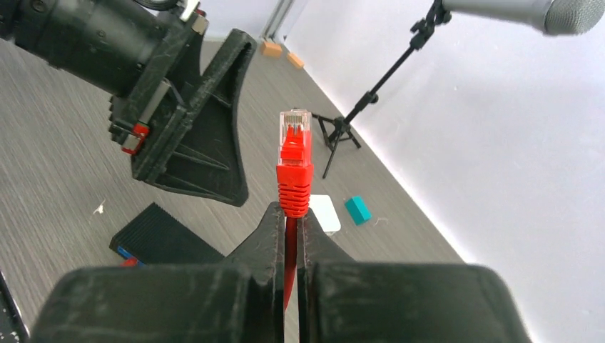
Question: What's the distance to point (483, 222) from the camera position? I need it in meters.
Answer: approximately 0.691 m

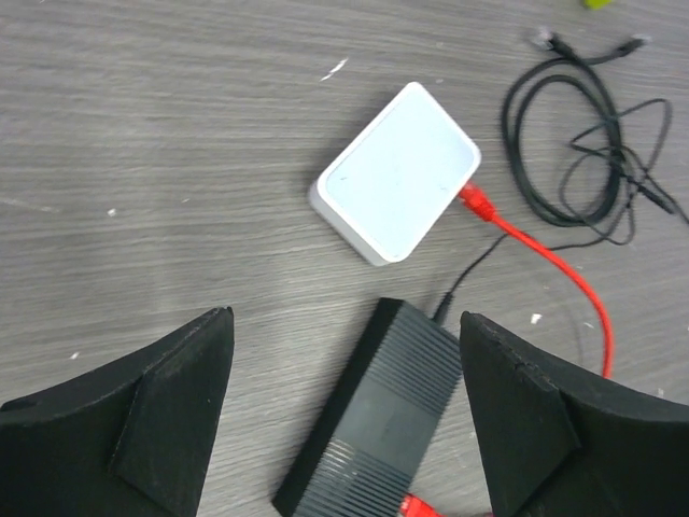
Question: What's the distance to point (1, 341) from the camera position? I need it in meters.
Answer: approximately 0.215 m

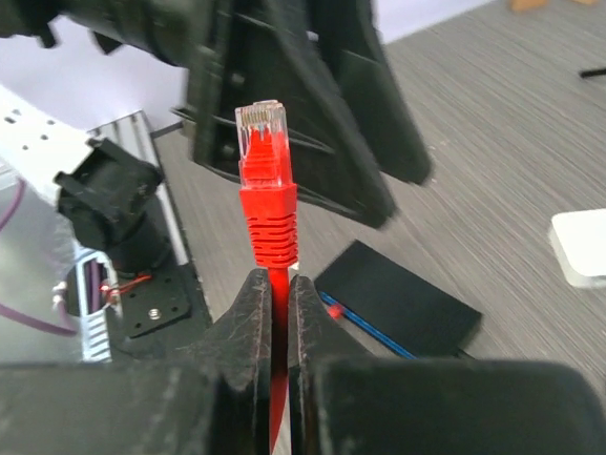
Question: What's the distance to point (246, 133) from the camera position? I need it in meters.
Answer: approximately 0.114 m

